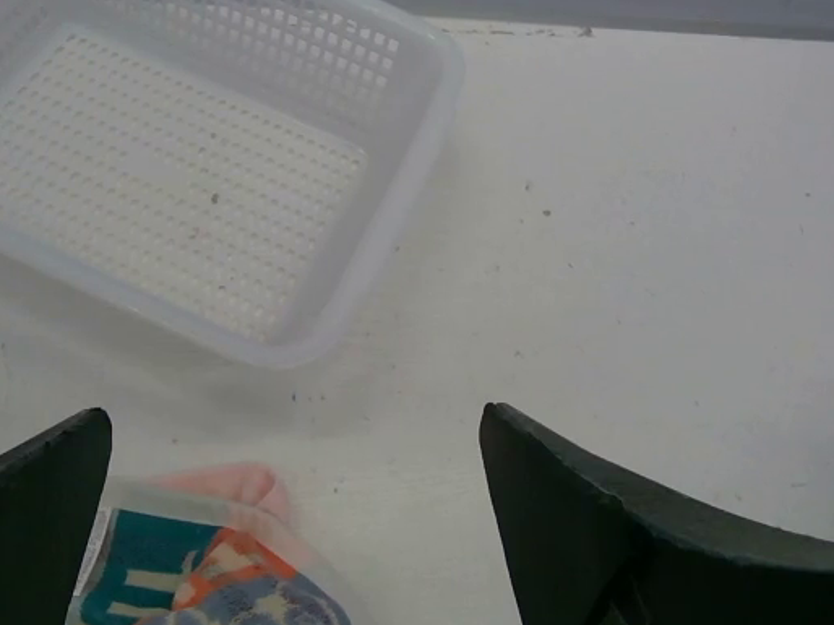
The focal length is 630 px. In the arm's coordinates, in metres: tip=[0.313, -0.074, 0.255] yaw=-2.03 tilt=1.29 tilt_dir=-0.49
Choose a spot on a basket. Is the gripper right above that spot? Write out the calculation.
Basket: at (138, 103)
Where the gripper would land: (267, 523)
Offset right in the picture ≈ -0.110 m
Offset up in the picture ≈ 0.307 m
Picture right, in the arm's axes = (cos(yaw), sin(yaw)) = (cos(-2.03), sin(-2.03)) = (-0.443, -0.896)
Picture up, in the arm's axes = (-sin(yaw), cos(yaw)) = (0.896, -0.443)
Move = offset right · picture right + offset up · picture up = -0.110 · (-0.443, -0.896) + 0.307 · (0.896, -0.443) = (0.324, -0.037) m
Goal = tip + move = (0.313, -0.074) + (0.324, -0.037) = (0.637, -0.111) m
Distance to move = √(0.324² + (-0.037)²) = 0.326 m
Lined up (within 0.02 m)? 0.326 ≥ 0.02, so no
